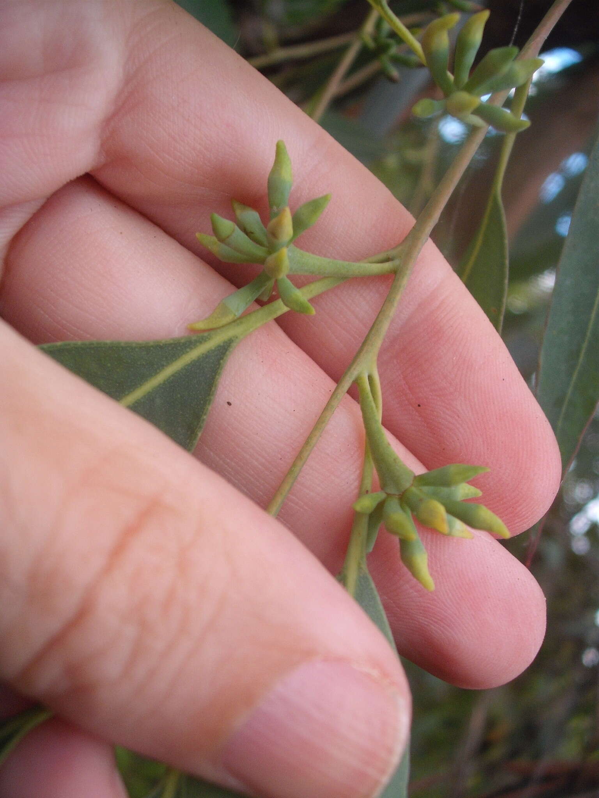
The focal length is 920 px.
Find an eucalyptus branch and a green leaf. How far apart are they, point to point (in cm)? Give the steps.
Eucalyptus branch: pixel (388, 307), depth ≈ 11.4 cm
Green leaf: pixel (154, 377), depth ≈ 10.9 cm
Difference in the image plane ≈ 3.0 cm
Depth difference = 11.4 − 10.9 = 0.5 cm
Total distance = √(difference in the image plane² + depth difference²) = √(3.0² + 0.5²) = 3.0 cm
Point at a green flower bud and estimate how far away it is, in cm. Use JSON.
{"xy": [233, 305], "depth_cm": 11.0}
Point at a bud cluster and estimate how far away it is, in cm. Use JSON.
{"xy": [263, 245], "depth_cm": 10.9}
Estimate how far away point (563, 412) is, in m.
0.123
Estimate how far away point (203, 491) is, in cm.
9.2
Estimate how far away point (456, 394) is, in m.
0.130
